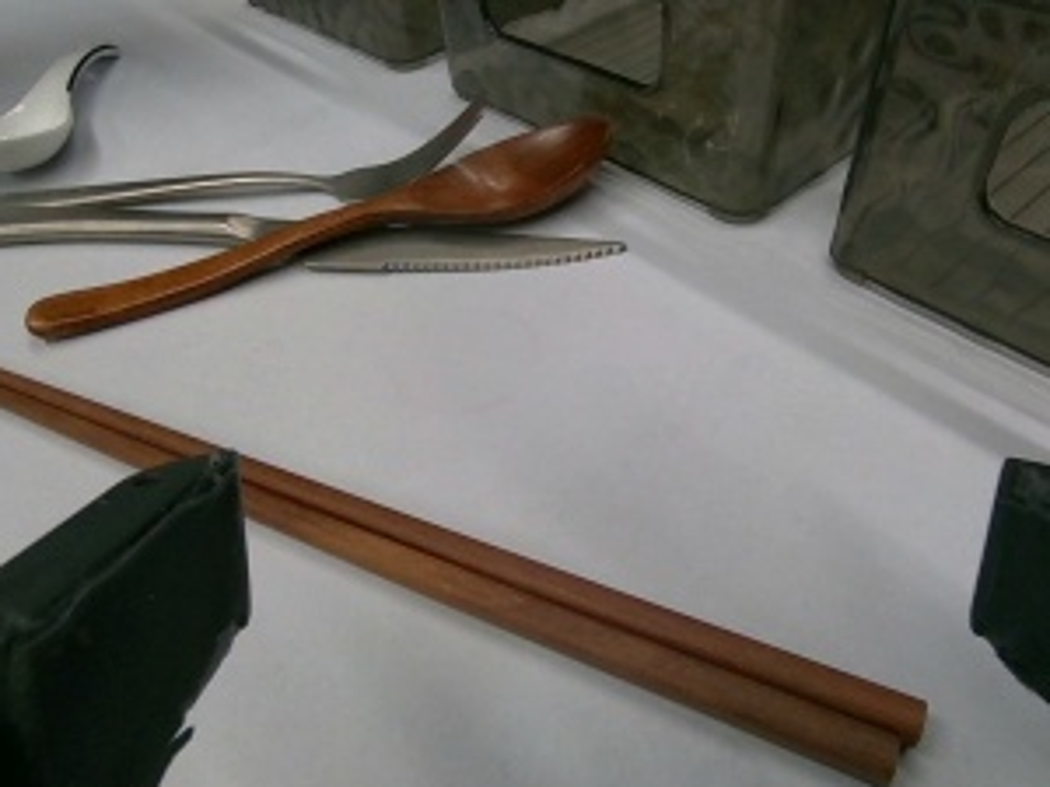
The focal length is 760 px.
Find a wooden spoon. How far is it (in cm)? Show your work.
Pixel: (523, 173)
Opposite edges: (44, 334), (602, 149)
Size in the image = sqrt((602 - 44)**2 + (334 - 149)**2) = 588 px
Real size ~ 17.5 cm
Distance from the camera = focal length * real size / size in the image = 760 * 17.5 / 588 = 22.6 cm
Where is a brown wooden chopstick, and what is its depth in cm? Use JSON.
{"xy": [796, 673], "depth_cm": 13.1}
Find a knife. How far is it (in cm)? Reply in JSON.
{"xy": [414, 250], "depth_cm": 23.1}
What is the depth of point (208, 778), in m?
0.13
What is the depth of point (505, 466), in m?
0.17
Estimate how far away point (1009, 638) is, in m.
0.08
